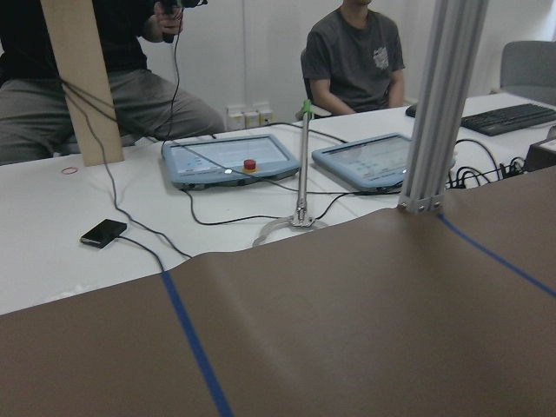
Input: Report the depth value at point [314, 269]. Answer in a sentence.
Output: Point [314, 269] sits 44.4 centimeters from the camera.
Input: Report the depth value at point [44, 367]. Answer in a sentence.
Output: Point [44, 367] sits 33.4 centimeters from the camera.
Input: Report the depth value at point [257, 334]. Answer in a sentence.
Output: Point [257, 334] sits 37.1 centimeters from the camera.
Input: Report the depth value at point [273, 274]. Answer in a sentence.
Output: Point [273, 274] sits 43.9 centimeters from the camera.
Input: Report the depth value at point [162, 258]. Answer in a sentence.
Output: Point [162, 258] sits 60.5 centimeters from the camera.
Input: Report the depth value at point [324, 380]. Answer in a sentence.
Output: Point [324, 380] sits 33.2 centimeters from the camera.
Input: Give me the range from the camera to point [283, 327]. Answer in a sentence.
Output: Point [283, 327] sits 37.8 centimeters from the camera.
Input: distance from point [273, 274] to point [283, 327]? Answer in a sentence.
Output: Point [283, 327] lies at a distance from point [273, 274] of about 7.4 centimeters.
